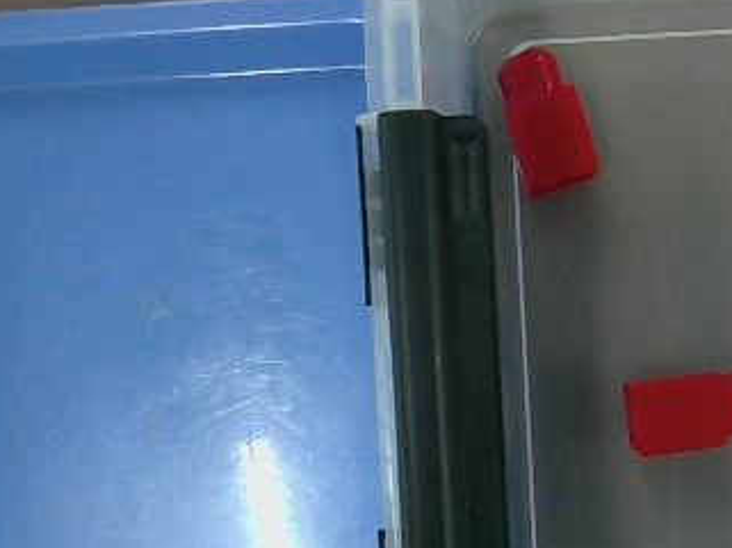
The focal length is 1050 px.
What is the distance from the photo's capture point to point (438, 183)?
0.310 m

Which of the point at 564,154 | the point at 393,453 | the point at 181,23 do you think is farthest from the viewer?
the point at 181,23

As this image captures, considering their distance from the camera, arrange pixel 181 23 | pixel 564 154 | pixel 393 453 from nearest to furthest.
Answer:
pixel 393 453
pixel 564 154
pixel 181 23

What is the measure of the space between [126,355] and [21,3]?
16.5 centimetres

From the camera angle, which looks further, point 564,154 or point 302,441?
point 302,441

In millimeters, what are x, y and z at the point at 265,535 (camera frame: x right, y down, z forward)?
(-46, 119, 480)

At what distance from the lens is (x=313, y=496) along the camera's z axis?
1.568 ft

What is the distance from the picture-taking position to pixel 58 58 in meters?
0.483

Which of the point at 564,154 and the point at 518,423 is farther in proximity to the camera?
the point at 518,423

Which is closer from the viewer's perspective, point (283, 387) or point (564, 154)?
point (564, 154)

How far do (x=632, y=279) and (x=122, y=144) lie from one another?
0.778 ft

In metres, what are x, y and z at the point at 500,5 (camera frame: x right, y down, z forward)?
(0.060, -0.119, 0.480)

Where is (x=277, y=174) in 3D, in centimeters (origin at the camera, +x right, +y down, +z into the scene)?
(-3.9, -4.4, 48.6)

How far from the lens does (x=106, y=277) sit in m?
0.493

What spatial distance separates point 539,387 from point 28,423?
0.765 feet

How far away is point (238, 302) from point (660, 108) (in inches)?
8.19

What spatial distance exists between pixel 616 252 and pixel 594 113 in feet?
0.206

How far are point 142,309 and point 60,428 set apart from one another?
66 millimetres

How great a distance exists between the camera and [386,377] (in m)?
0.312

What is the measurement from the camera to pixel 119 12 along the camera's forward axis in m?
0.473

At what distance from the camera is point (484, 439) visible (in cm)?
30.8

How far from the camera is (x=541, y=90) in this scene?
0.445 metres

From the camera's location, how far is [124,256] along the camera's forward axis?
493 mm
